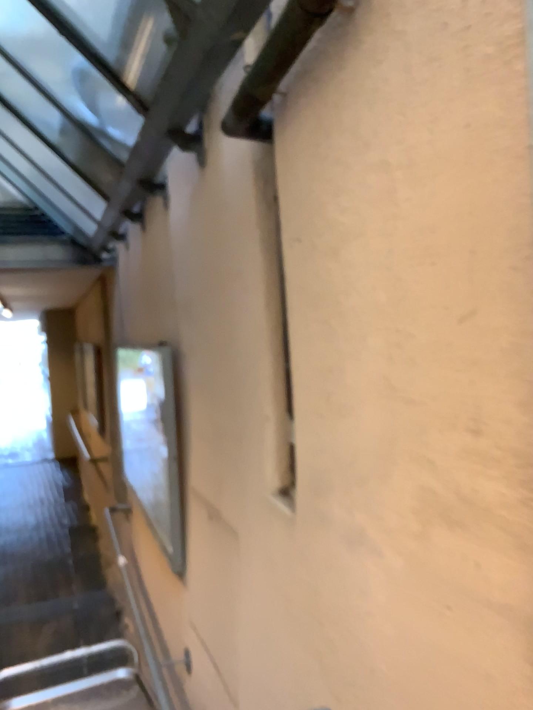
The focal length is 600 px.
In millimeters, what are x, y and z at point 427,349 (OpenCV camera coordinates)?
(211, -5, 789)

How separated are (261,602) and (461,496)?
0.95 m

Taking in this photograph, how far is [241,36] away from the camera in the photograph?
1.24 m

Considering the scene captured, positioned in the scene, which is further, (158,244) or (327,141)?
(158,244)

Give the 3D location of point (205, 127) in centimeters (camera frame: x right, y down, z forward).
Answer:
(-18, -65, 172)

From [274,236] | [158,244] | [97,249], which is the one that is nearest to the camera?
[274,236]

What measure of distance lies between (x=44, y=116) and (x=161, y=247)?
27.5 inches

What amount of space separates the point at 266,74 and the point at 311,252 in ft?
1.05

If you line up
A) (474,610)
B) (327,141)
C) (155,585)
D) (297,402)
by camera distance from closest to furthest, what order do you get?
(474,610)
(327,141)
(297,402)
(155,585)

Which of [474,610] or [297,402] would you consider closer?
[474,610]

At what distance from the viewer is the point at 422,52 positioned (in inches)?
30.1

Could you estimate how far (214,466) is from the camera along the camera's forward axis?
1.95 m

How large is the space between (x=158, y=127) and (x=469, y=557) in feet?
4.97

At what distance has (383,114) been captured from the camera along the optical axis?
86 cm

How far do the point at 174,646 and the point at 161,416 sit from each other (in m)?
0.94

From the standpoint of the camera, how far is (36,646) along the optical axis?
161 inches

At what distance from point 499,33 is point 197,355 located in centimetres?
160

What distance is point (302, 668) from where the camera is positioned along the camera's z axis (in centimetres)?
129

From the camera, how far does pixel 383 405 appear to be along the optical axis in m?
0.91

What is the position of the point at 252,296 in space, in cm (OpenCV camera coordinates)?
(-4, -14, 150)

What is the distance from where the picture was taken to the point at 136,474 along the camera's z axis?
3.24 m

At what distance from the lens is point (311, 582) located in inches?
47.6

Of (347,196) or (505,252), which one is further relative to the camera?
(347,196)
